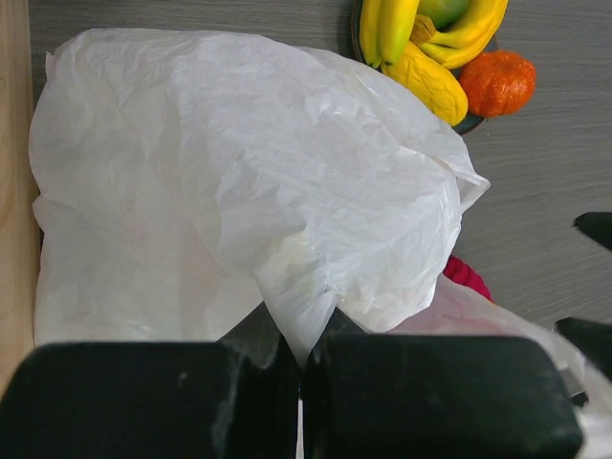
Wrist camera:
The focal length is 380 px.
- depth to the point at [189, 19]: 0.35 metres
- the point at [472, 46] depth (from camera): 0.41 metres
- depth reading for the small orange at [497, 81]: 0.40 metres
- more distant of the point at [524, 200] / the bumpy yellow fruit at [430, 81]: The point at [524, 200]
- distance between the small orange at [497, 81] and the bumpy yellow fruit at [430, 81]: 0.07 metres
